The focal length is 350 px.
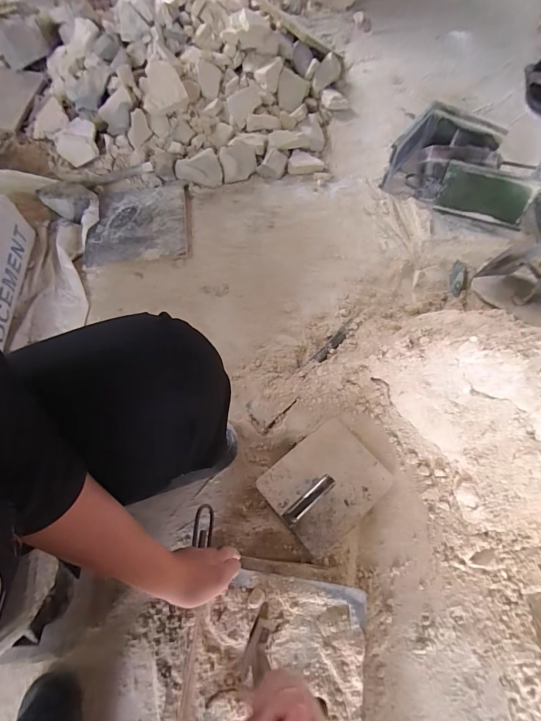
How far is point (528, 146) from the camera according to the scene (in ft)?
3.617

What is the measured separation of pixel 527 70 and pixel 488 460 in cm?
136.7

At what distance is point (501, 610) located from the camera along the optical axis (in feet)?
1.808

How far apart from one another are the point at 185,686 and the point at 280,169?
1.081m

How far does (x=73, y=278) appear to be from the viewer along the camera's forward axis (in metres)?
0.826

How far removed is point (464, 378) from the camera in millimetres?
588

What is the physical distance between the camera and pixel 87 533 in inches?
12.23

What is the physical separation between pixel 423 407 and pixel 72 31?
1.400 m

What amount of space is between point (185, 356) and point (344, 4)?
1.721 m

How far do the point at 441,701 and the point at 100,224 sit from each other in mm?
1141

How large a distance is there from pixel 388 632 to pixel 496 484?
0.294 m

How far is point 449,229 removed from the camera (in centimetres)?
88.5

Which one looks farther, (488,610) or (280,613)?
(488,610)

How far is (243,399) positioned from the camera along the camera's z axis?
2.266 ft

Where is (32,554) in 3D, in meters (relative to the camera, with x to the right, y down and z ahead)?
(-0.321, 0.262, 0.451)

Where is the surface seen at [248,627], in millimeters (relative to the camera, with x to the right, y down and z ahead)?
(-29, 348, 433)

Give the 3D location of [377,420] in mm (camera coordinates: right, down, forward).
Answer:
(212, 121, 687)

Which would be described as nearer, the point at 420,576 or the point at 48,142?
the point at 420,576

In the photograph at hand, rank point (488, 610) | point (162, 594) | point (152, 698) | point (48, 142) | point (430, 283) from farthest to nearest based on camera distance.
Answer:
point (48, 142), point (430, 283), point (488, 610), point (152, 698), point (162, 594)

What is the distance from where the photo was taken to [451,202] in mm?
874

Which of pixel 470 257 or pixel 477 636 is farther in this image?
pixel 470 257

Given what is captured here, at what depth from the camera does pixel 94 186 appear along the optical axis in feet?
3.013

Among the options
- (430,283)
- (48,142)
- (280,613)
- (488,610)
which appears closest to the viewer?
(280,613)
